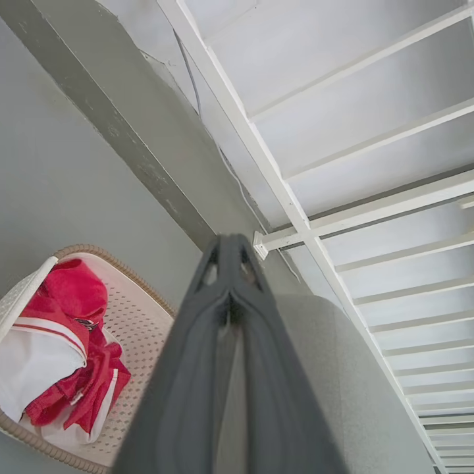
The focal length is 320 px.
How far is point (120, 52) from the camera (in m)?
0.732
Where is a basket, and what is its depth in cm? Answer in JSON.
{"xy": [139, 320], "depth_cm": 53.8}
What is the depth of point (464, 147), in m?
0.945
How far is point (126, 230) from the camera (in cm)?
68.4
